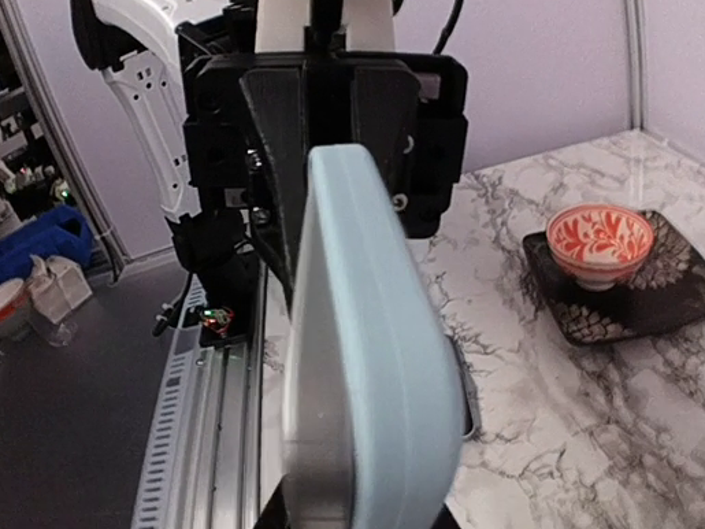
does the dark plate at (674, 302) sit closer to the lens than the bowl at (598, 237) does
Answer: yes
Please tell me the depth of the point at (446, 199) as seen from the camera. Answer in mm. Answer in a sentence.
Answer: The distance between the lens and the point at (446, 199) is 188 millimetres.
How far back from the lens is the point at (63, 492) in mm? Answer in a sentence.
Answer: From where the picture was taken, the point at (63, 492) is about 402 millimetres away.
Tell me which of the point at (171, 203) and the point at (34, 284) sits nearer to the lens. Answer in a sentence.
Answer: From the camera's viewpoint, the closer of the point at (171, 203) and the point at (34, 284) is the point at (171, 203).
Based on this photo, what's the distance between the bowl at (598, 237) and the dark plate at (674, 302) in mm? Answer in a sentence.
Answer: The 3D distance between the bowl at (598, 237) and the dark plate at (674, 302) comes to 116 millimetres.
